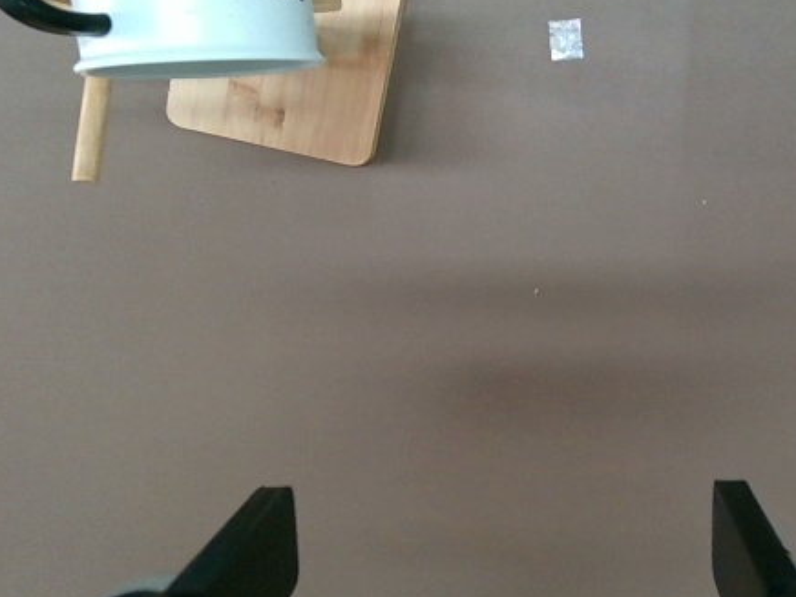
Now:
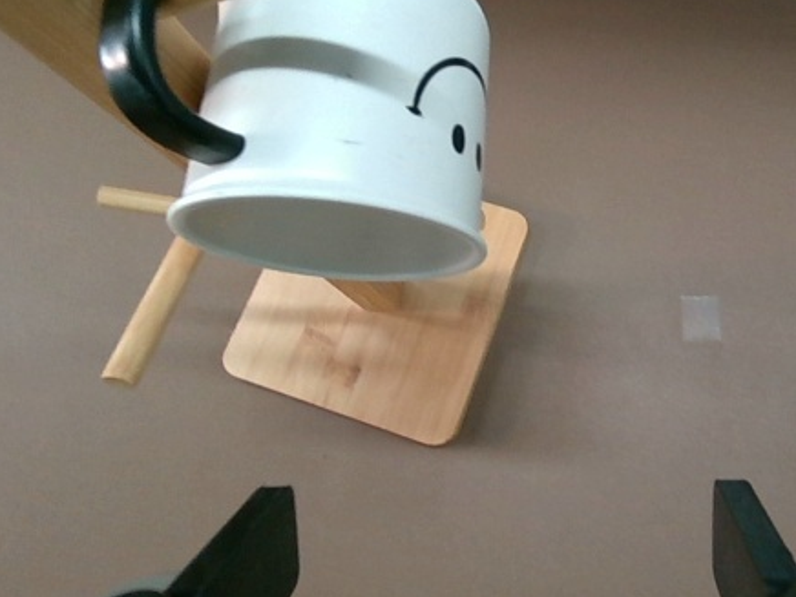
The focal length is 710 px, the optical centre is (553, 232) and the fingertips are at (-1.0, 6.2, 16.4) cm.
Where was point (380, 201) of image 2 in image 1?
[229, 55]
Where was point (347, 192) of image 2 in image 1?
[203, 53]
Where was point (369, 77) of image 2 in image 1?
out of view
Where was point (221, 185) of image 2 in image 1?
[106, 55]
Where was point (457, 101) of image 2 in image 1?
out of view
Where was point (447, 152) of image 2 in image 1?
out of view
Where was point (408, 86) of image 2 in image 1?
out of view
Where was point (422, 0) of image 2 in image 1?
out of view
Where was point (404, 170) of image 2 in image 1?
[238, 25]
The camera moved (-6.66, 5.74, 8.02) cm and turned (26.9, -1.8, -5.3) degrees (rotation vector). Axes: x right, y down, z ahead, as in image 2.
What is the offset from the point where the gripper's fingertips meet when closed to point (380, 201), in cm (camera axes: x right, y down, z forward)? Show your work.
In image 1: (229, 55)
Lens distortion: small
Without the rotation = (229, 55) rotated by (-26.9, 1.8, 5.3) degrees = (262, 366)
Shift in y = 366 − 201 = 165 px
Pixels from centre = 366 − 232 = 134 px
Depth = (focal length × move down − pixels from centre × move ahead) ÷ shift = (710 × 5.74 − 134 × 8.02) ÷ 165 = (4075.4 − 1074.68) ÷ 165 = 3000.72 ÷ 165 = 18.2 cm
Right of the camera = (x − centre x) × depth ÷ focal length = (380 − 553) × 18.2 ÷ 710 = -4.4 cm
Down from the camera = (y − centre y) × depth ÷ focal length = (201 − 232) × 18.2 ÷ 710 = -0.8 cm
Offset = (right, down, depth) − fingertips = (-4.4, -0.8, 18.2) − (-1.0, 6.2, 16.4) = (-3.4, -7.0, 1.8) cm
Is that point where the fingertips would close? no
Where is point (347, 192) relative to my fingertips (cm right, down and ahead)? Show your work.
In image 1: (203, 53)
Lens distortion: small
Without the rotation = (203, 53) rotated by (-26.9, 1.8, 5.3) degrees = (238, 362)
Shift in y = 362 − 192 = 170 px
Pixels from centre = 362 − 232 = 130 px
Depth = (focal length × move down − pixels from centre × move ahead) ÷ shift = (710 × 5.74 − 130 × 8.02) ÷ 170 = (4075.4 − 1042.6) ÷ 170 = 3032.8 ÷ 170 = 17.8 cm
Right of the camera = (x − centre x) × depth ÷ focal length = (347 − 553) × 17.8 ÷ 710 = -5.2 cm
Down from the camera = (y − centre y) × depth ÷ focal length = (192 − 232) × 17.8 ÷ 710 = -1.0 cm
Offset = (right, down, depth) − fingertips = (-5.2, -1.0, 17.8) − (-1.0, 6.2, 16.4) = (-4.2, -7.2, 1.4) cm
Is that point where the fingertips would close? no
